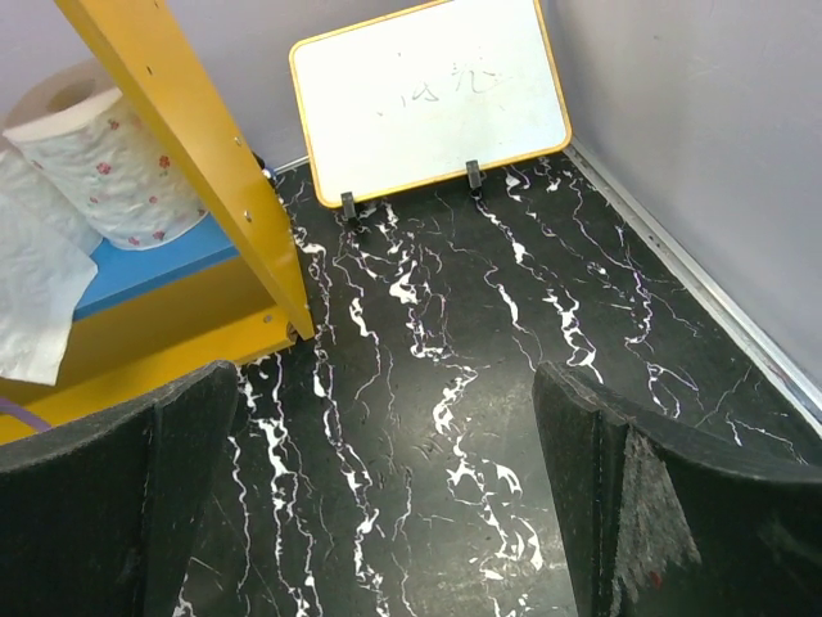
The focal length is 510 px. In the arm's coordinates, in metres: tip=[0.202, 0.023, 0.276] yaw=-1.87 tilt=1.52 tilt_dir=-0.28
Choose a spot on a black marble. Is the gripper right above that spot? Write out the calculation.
Black marble: pixel (380, 489)
Spot straight below the gripper: (489, 553)
Offset right in the picture ≈ -0.082 m
Offset up in the picture ≈ 0.053 m
Picture right, in the arm's axes = (cos(yaw), sin(yaw)) = (cos(-1.87), sin(-1.87)) = (-0.295, -0.956)
Picture up, in the arm's axes = (-sin(yaw), cos(yaw)) = (0.956, -0.295)
Move = offset right · picture right + offset up · picture up = -0.082 · (-0.295, -0.956) + 0.053 · (0.956, -0.295) = (0.075, 0.063) m
Goal = tip + move = (0.202, 0.023) + (0.075, 0.063) = (0.277, 0.086) m
Distance to move = √(0.075² + 0.063²) = 0.098 m
Lined up (within 0.02 m)? 0.098 ≥ 0.02, so no
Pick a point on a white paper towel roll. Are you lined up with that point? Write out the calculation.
White paper towel roll: pixel (75, 127)
Spot straight below the gripper: (489, 553)
Offset right in the picture ≈ -0.226 m
Offset up in the picture ≈ 0.228 m
Picture right, in the arm's axes = (cos(yaw), sin(yaw)) = (cos(-1.87), sin(-1.87)) = (-0.295, -0.956)
Picture up, in the arm's axes = (-sin(yaw), cos(yaw)) = (0.956, -0.295)
Move = offset right · picture right + offset up · picture up = -0.226 · (-0.295, -0.956) + 0.228 · (0.956, -0.295) = (0.285, 0.149) m
Goal = tip + move = (0.202, 0.023) + (0.285, 0.149) = (0.487, 0.172) m
Distance to move = √(0.285² + 0.149²) = 0.322 m
Lined up (within 0.02 m)? 0.322 ≥ 0.02, so no
